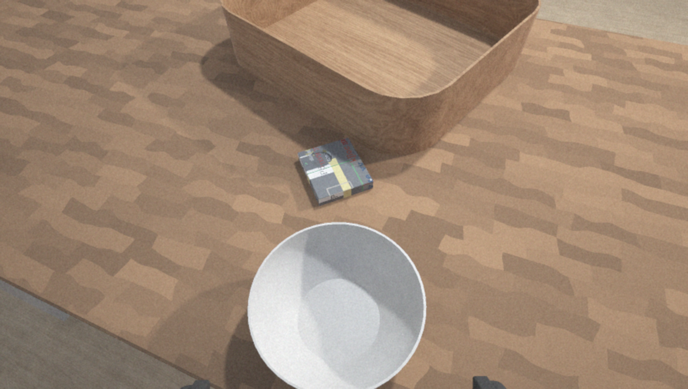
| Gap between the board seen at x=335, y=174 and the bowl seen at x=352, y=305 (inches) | 2.3 |
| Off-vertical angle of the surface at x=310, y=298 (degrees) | 89 |
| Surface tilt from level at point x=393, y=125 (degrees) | 90 |
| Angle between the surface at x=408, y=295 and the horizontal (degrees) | 61 |
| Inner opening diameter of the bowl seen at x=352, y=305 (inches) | 4.7 |
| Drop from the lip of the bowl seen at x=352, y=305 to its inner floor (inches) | 1.7 |
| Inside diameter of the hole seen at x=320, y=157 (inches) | 0.9 |
